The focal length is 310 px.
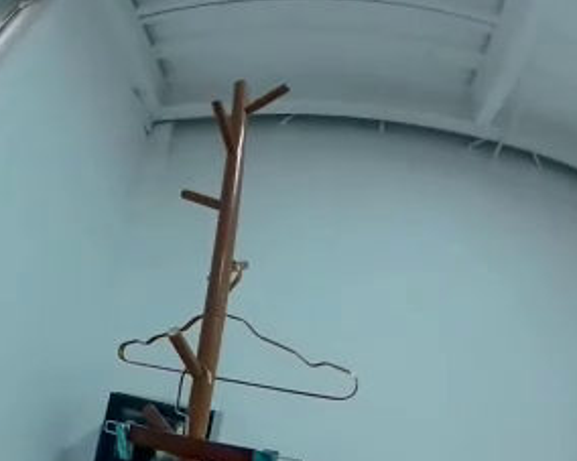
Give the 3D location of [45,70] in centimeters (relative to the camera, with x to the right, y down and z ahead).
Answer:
(-83.9, -71.1, 95.8)

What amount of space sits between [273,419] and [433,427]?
72.4 centimetres

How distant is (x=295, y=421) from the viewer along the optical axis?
1211 millimetres

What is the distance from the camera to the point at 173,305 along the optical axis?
144.0 centimetres

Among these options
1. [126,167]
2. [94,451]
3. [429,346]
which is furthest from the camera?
[126,167]

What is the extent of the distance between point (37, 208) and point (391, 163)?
72.02 inches

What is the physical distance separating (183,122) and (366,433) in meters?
2.117

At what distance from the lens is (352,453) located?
1160 millimetres

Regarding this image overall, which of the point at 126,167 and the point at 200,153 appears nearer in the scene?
the point at 126,167

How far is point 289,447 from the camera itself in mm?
1150

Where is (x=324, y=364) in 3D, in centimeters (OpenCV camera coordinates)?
(18.3, 56.6, 132.6)

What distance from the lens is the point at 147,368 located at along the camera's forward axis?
1271 millimetres

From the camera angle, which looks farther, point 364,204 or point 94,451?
point 364,204

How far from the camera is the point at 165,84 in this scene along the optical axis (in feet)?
6.556

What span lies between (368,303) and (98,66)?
1731 millimetres

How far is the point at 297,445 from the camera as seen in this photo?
115.7 centimetres

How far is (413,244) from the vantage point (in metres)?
1.684

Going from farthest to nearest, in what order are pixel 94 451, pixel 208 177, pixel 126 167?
1. pixel 208 177
2. pixel 126 167
3. pixel 94 451

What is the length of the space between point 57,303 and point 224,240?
96.1cm

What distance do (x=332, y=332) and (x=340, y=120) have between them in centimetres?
134.7

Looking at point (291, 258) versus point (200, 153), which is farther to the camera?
point (200, 153)

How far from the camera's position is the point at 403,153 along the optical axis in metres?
2.009

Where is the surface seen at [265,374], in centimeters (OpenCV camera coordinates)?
(-7.2, 63.3, 130.5)
